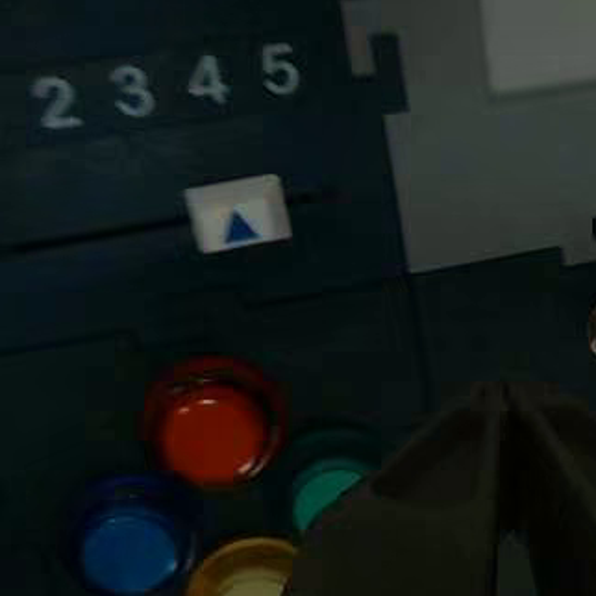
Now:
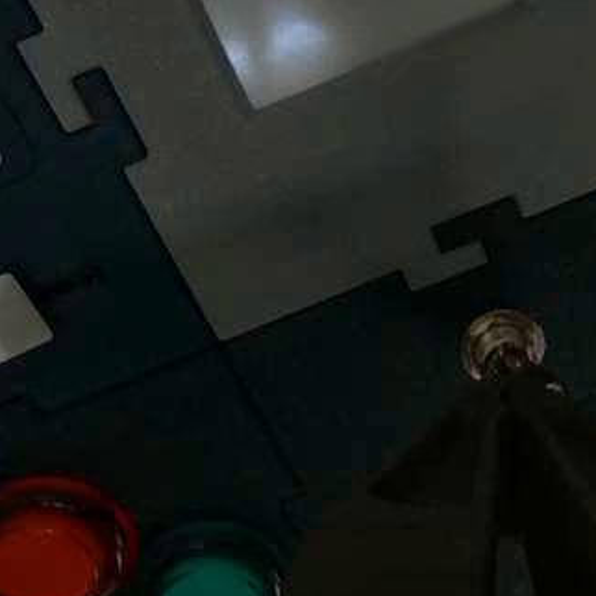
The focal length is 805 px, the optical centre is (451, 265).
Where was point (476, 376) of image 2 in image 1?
[595, 347]
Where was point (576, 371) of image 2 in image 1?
out of view
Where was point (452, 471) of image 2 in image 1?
on the gripper
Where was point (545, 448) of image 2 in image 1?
on the gripper
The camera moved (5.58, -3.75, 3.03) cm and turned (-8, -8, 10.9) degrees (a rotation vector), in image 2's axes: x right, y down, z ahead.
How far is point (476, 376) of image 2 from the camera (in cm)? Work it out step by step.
Match in image 1: (595, 347)
Lens distortion: small
Corrected for the turn = (595, 347) rotated by (8, 8, -10.9) degrees = (717, 195)
Shift in x = 717 - 476 = 241 px
Pixels from centre = 717 - 451 = 266 px
Depth = (focal length × move right - pixels from centre × move ahead) / shift = (805 × 5.58 - 266 × 3.03) / 241 = (4491.9 - 805.98) / 241 = 3685.92 / 241 = 15.3 cm
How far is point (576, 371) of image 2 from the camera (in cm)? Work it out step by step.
Match in image 1: out of view, so can't triangulate
Depth ≈ 15.8 cm
